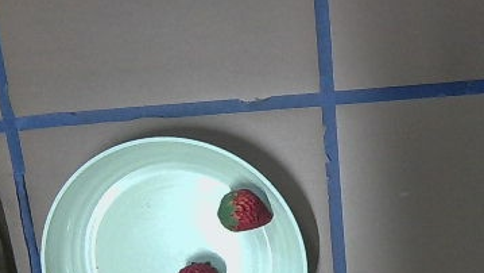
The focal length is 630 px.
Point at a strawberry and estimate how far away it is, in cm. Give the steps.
Pixel: (243, 212)
Opposite edges: (219, 215), (265, 204)
Span in pixels = √((265 - 219)² + (215 - 204)²) = 47 px
Actual span ≈ 3.3 cm
Depth = focal length × actual span / span in pixels = 630 × 3.3 / 47 = 44.2 cm
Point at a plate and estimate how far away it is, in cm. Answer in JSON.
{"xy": [132, 216], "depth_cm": 47.2}
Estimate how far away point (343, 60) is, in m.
0.439
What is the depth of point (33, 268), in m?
0.493
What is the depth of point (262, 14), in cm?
43.6
